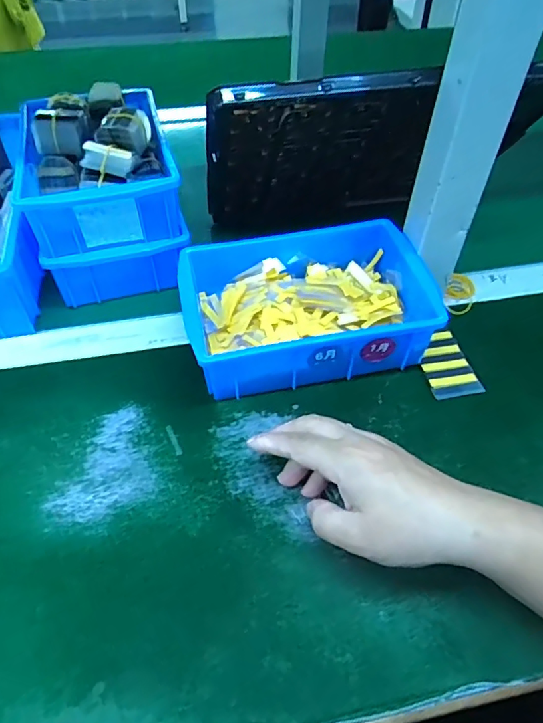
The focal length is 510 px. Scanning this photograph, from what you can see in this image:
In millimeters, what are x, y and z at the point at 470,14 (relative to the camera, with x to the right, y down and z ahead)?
(125, -220, 312)

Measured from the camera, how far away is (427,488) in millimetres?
285

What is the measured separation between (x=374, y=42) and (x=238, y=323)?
3.277 ft

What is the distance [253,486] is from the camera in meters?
0.369

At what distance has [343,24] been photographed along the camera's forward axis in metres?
1.169

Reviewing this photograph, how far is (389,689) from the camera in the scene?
29.2cm

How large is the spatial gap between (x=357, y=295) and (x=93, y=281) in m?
0.243

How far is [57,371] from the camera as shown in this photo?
0.432m

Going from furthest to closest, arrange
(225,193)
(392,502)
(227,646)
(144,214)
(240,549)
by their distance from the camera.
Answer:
(225,193) → (144,214) → (240,549) → (227,646) → (392,502)

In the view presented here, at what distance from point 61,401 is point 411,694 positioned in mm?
317

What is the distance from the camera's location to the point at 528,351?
0.590 meters

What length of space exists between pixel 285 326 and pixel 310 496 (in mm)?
144

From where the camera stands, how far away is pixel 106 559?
0.334 metres

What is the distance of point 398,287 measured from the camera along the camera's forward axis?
0.455 m

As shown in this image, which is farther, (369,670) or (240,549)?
(240,549)

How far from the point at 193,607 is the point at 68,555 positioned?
90mm

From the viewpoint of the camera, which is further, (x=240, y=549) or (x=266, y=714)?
(x=240, y=549)

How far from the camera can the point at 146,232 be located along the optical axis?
17.61 inches

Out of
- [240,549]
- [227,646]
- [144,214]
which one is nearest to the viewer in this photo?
[227,646]

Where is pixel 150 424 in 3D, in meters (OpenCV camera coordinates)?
(-0.096, 0.050, 0.401)

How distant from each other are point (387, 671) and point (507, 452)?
0.183 metres

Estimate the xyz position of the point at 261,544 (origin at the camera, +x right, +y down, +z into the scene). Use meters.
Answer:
(-0.007, 0.122, 0.343)
